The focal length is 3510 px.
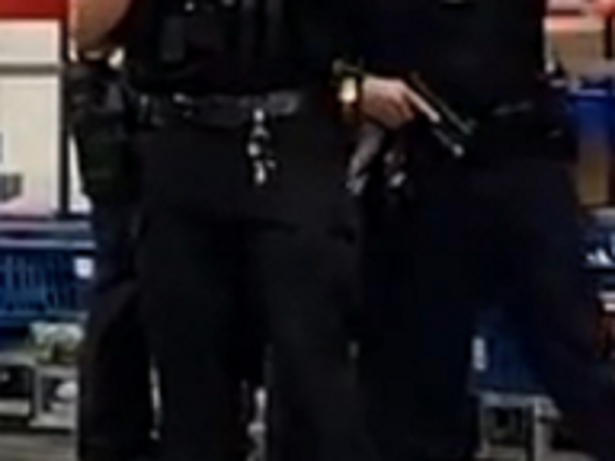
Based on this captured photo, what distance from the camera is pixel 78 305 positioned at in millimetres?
10535

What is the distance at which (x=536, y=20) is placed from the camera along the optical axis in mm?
7962

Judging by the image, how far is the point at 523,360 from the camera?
27.6 feet

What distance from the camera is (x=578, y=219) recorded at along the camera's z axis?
7.96 meters

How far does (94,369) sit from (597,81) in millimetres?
1550

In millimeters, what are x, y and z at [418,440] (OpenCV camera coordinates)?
(258, 490, 8241)

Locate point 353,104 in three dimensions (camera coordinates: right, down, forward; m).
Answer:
(0.10, -0.27, 7.59)

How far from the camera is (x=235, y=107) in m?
7.28

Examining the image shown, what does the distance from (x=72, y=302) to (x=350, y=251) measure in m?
3.31

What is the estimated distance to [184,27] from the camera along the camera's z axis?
7.28m

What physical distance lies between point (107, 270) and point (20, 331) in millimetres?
1527

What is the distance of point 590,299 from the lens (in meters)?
7.87

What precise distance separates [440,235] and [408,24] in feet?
1.61

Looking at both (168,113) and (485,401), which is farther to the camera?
(485,401)

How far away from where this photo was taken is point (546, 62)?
26.4 ft

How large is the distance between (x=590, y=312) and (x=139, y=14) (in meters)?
1.27

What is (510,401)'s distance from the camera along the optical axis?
9.15 metres

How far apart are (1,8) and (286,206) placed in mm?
3385

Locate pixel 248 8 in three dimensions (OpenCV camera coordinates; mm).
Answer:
(-122, -458, 7224)
